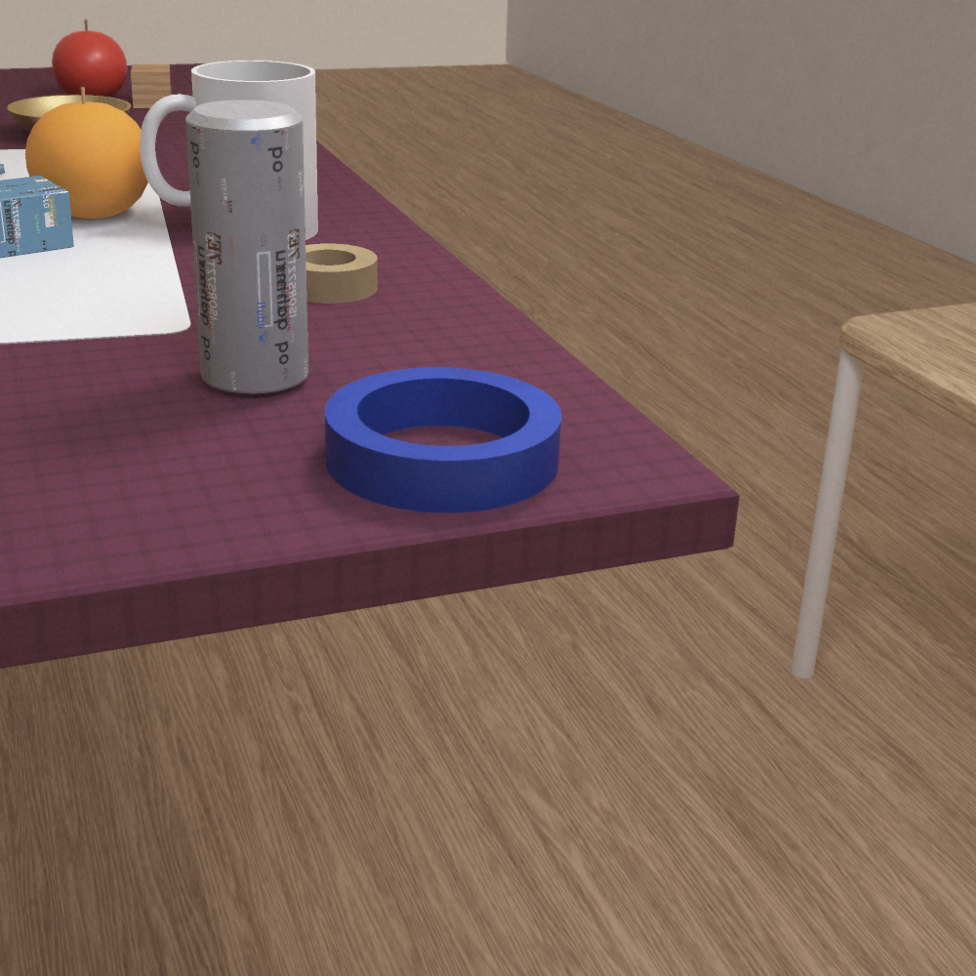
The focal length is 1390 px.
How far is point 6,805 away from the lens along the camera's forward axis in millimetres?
1464

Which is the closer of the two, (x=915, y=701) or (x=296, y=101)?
(x=296, y=101)

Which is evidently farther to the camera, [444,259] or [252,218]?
[444,259]

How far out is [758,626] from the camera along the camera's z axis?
1841mm

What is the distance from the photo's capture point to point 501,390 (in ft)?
2.091

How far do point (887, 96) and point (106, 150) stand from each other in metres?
3.090

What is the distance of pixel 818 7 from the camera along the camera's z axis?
3.816 metres

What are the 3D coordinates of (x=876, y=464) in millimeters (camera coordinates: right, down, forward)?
(648, -40, 2317)

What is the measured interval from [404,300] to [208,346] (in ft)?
0.580

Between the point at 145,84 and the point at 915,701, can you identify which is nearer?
the point at 145,84

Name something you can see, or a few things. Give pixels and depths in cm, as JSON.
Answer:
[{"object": "cube", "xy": [149, 84], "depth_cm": 127.3}]

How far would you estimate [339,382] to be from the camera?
700 millimetres

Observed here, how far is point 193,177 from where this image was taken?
63.8 cm

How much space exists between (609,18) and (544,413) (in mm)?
4623

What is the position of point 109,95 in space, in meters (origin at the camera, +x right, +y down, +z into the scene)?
(-0.353, -0.367, 1.298)

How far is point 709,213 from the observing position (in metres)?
3.729

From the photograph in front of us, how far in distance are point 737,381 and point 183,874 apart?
5.199 ft

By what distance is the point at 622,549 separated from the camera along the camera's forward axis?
1.949 feet
